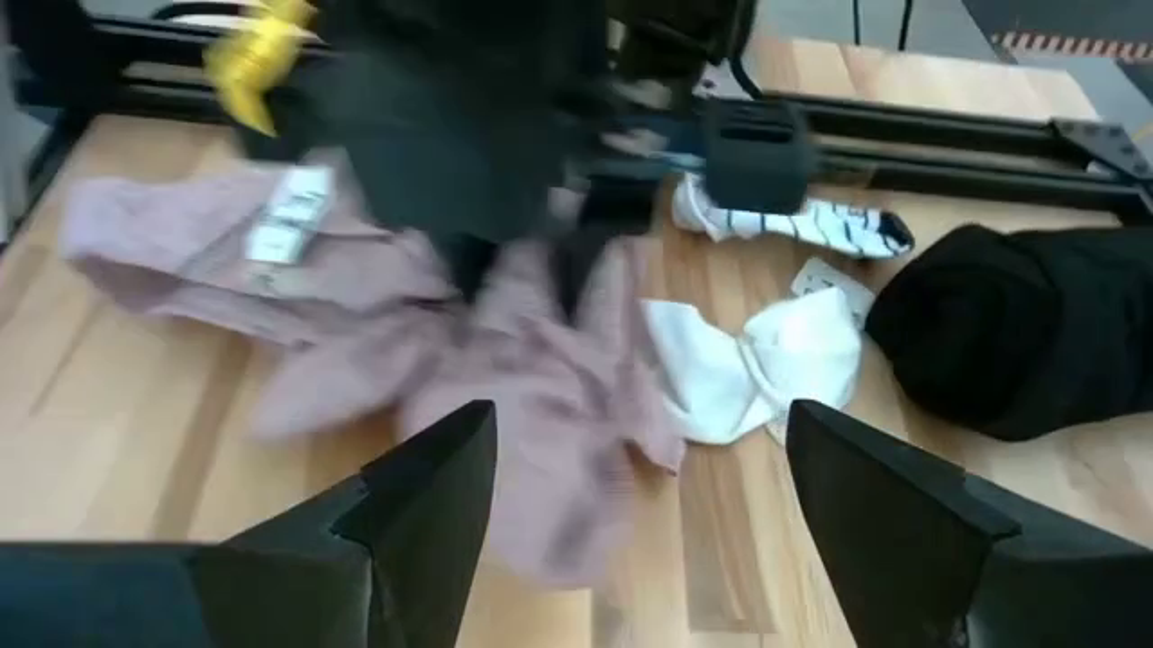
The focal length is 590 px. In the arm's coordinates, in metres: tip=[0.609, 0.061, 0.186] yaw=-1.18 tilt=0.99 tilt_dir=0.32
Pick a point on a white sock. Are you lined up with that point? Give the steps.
White sock: at (750, 369)
Going straight down, the gripper lands at: (568, 606)
Error right in the image: about 0.095 m
Error up in the image: about 0.118 m
Image right, in the arm's axes = (cos(yaw), sin(yaw)) = (cos(-1.18), sin(-1.18)) = (0.381, -0.925)
Image up, in the arm's axes = (-sin(yaw), cos(yaw)) = (0.925, 0.381)
Move = error right * image right + error up * image up = 0.095 * (0.381, -0.925) + 0.118 * (0.925, 0.381) = (0.145, -0.043) m
Goal = tip + move = (0.609, 0.061) + (0.145, -0.043) = (0.754, 0.018) m
Distance to move = sqrt(0.145^2 + (-0.043)^2) = 0.151 m
Lined up (within 0.02 m)? 0.151 >= 0.02, so no
